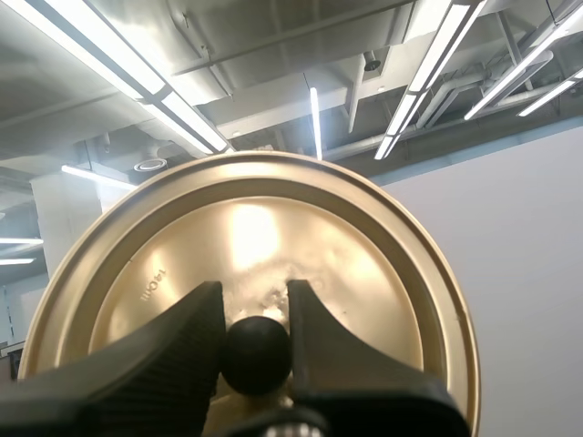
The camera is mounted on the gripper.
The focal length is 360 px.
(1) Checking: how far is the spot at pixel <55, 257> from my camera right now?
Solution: 3.73 m.
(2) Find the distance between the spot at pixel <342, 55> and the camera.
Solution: 2.44 m.
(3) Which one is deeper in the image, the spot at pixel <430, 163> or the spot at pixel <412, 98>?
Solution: The spot at pixel <430, 163>.
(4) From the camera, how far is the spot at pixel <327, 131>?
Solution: 5.19 m.
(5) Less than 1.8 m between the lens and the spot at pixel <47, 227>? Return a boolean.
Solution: False
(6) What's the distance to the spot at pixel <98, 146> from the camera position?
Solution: 3.27 m.
